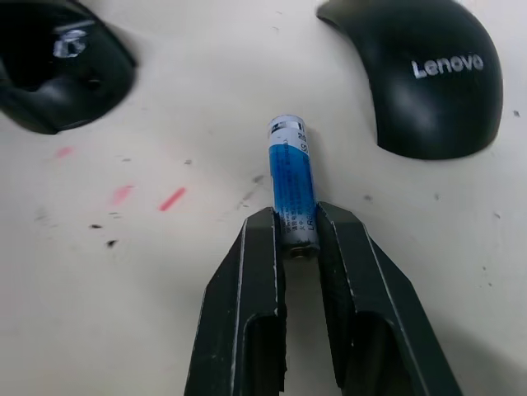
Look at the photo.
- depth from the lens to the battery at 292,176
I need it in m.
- 0.102 metres
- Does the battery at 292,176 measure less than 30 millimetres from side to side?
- yes
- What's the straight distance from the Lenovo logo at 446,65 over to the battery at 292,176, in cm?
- 7.2 centimetres
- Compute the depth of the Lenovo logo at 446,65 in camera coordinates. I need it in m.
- 0.115 metres
